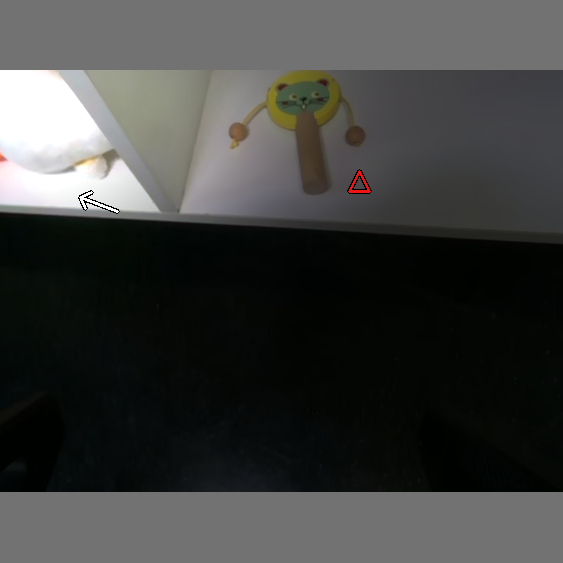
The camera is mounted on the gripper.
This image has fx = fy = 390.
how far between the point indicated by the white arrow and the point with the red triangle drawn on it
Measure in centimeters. approx 19.5 centimetres
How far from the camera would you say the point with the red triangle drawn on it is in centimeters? Roughly 25.4 centimetres from the viewpoint.
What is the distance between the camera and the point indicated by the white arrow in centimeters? It's roughly 26.4 centimetres from the lens.
